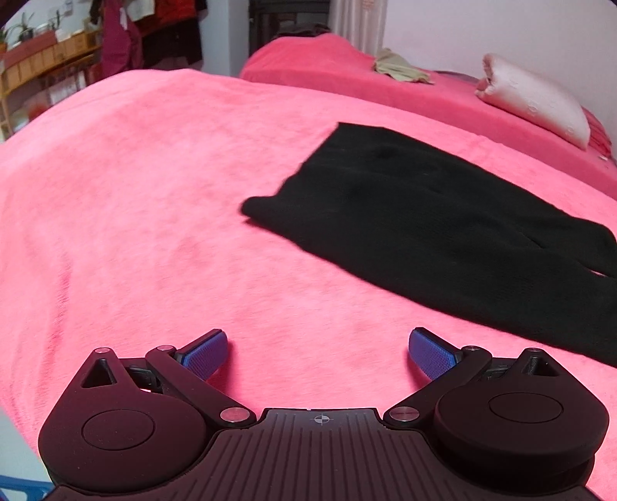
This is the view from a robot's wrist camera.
The offset in depth of the spot at pixel (381,115) relative to the spot at pixel (317,130) is 0.060 m.
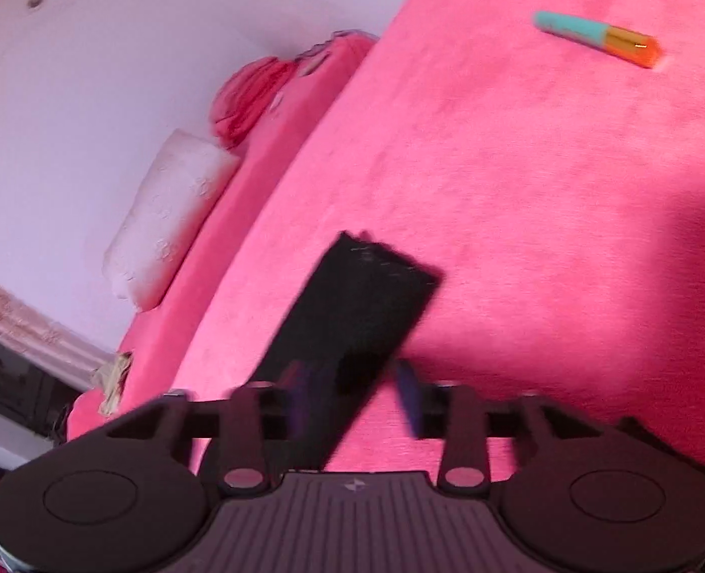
The offset in depth of the spot at pixel (115,315) relative to the spot at pixel (215,362) is 0.999 m.
